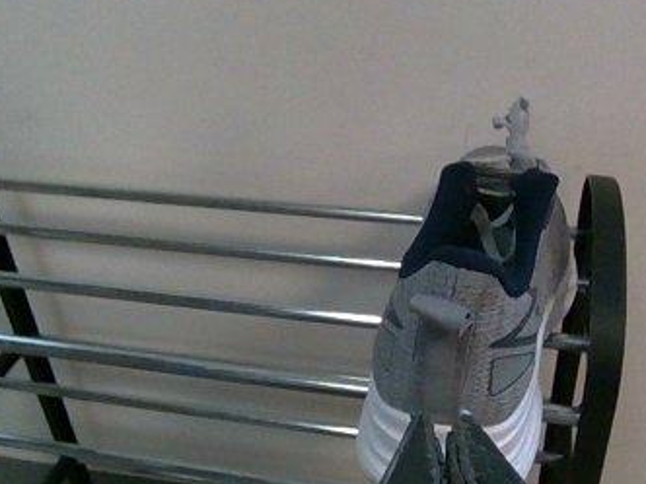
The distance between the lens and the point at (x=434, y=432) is 9.2 cm.
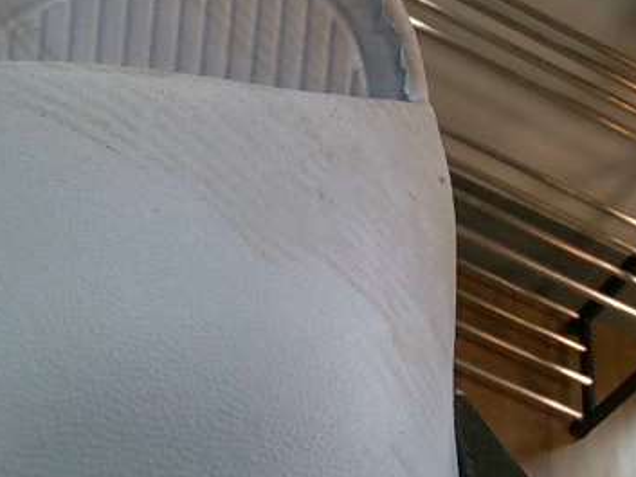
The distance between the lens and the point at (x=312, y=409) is 6.5 cm.
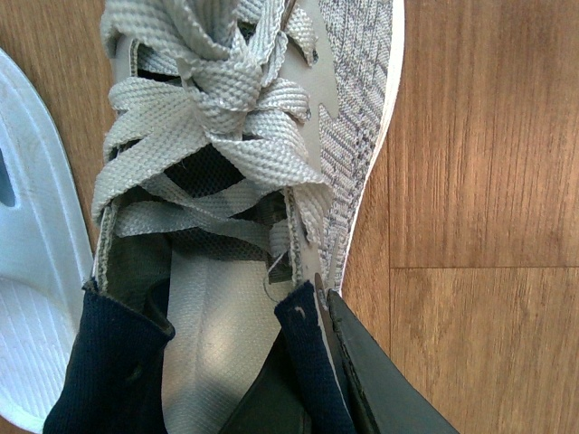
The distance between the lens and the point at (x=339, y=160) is 11.0 cm.
